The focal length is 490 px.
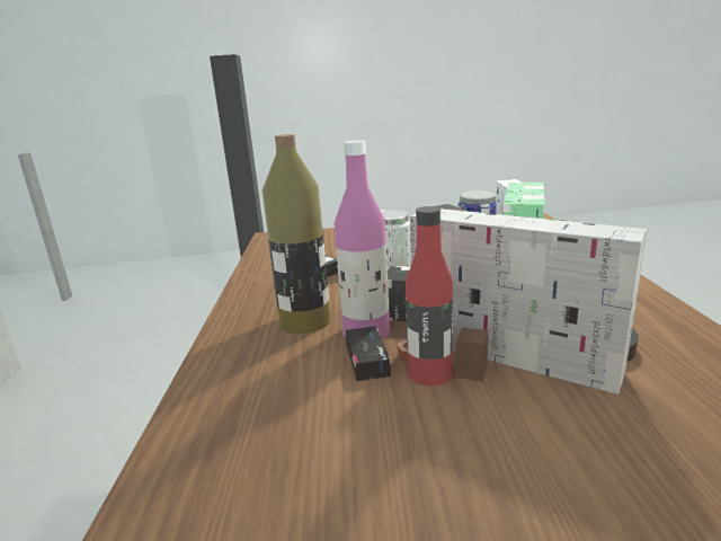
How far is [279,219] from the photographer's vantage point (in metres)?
0.741

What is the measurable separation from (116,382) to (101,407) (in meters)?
0.201

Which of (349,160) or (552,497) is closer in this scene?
(552,497)

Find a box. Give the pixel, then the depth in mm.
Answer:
(367, 354), 679 mm

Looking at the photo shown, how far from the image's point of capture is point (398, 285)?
80.6 cm

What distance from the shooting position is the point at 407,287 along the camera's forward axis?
62.3 centimetres

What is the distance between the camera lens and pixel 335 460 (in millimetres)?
533

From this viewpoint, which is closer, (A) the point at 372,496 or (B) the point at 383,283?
(A) the point at 372,496

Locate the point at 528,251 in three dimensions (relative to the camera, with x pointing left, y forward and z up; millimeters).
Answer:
(-209, 614, 23)

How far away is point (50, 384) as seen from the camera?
244.4 centimetres

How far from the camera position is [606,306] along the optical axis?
58.2cm

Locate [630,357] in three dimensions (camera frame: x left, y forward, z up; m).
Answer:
(-0.369, 0.676, -0.119)

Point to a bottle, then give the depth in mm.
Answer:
(295, 241), 752 mm

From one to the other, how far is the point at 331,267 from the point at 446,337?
44.9 cm

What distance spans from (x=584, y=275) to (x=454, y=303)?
18.0 cm

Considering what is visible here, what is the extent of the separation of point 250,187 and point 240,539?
258.4 cm

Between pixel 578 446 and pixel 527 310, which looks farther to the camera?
pixel 527 310

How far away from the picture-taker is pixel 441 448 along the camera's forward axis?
1.776 ft

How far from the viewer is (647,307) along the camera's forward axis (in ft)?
2.702
